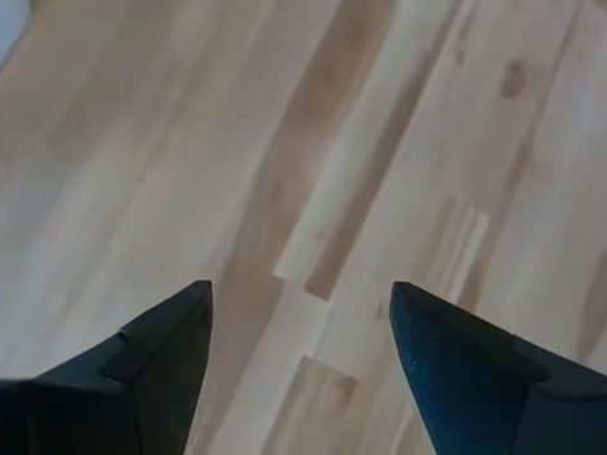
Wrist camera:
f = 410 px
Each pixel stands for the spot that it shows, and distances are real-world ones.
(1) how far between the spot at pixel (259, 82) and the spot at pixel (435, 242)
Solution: It comes to 6.8in.
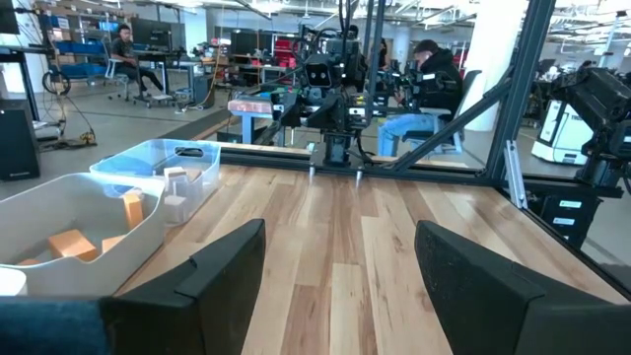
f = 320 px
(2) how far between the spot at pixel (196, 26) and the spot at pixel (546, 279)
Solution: It comes to 192.4in.
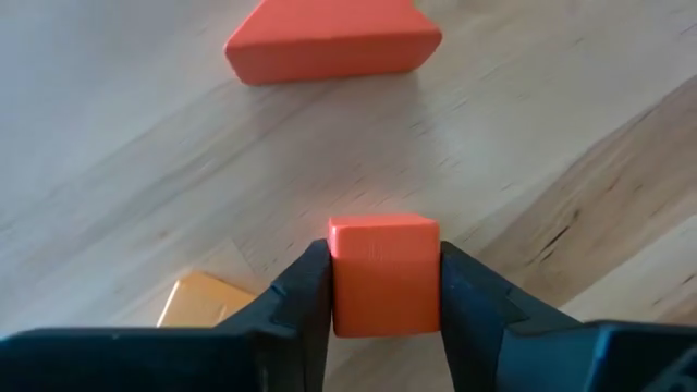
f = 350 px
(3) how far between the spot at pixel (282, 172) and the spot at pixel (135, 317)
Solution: It comes to 2.7in.
